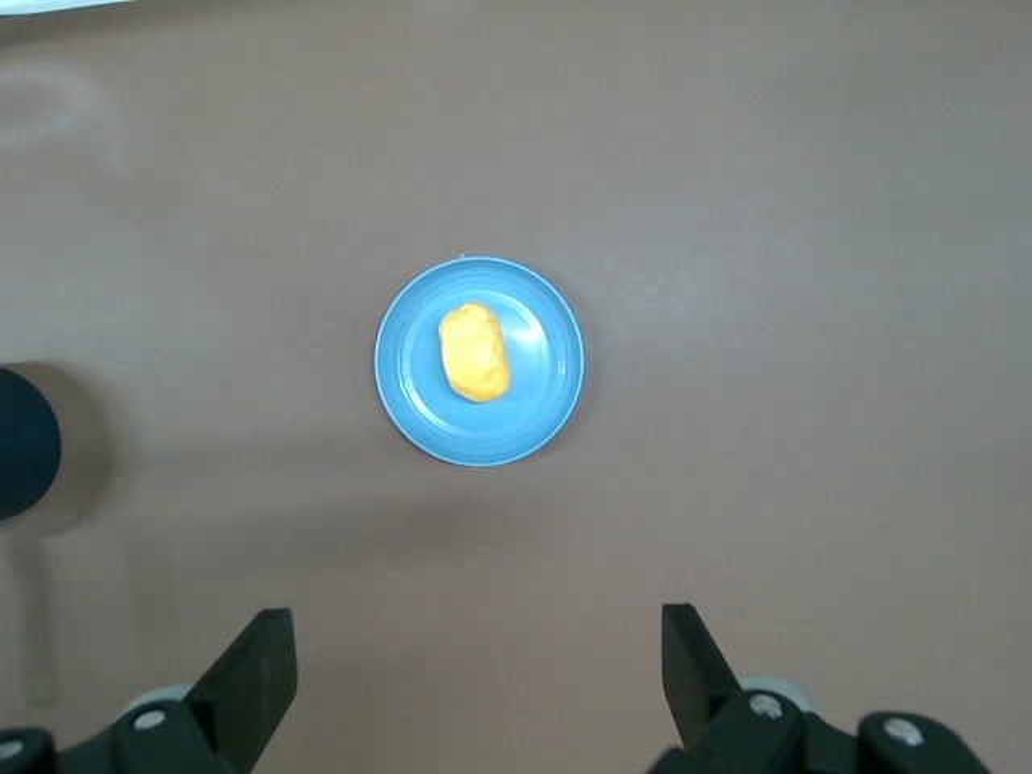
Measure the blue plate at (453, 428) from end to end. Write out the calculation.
True size ~ 19.8 cm
Opposite edges: (478, 257), (478, 465)
Apparent size = 465 - 257 = 208 px
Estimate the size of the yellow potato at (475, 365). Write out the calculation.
True size ~ 8.9 cm
Opposite edges: (464, 305), (483, 402)
Apparent size = sqrt((483 - 464)**2 + (402 - 305)**2) = 99 px
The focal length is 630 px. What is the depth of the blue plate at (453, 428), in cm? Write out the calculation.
Distance = focal length * true size / apparent size = 630 * 19.8 / 208 = 60.0 cm
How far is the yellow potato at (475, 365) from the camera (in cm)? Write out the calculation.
Distance = focal length * true size / apparent size = 630 * 8.9 / 99 = 56.6 cm
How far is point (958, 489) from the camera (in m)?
0.601
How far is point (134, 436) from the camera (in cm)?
62.0
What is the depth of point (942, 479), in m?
0.601
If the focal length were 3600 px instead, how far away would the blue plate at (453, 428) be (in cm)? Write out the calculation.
Distance = focal length * true size / apparent size = 3600 * 19.8 / 208 = 342.7 cm
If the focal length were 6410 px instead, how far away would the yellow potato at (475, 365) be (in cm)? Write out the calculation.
Distance = focal length * true size / apparent size = 6410 * 8.9 / 99 = 576.3 cm
